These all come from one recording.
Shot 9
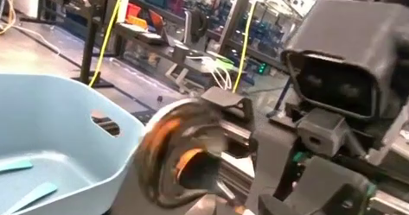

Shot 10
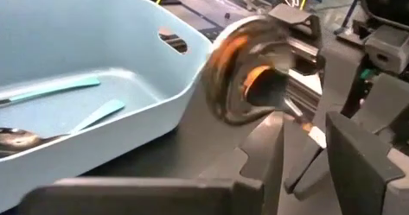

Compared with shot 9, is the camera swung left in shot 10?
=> Yes.
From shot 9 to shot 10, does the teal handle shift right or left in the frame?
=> Right.
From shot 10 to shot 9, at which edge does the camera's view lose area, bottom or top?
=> Bottom.
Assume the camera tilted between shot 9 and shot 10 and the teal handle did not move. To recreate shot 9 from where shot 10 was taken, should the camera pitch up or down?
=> Up.
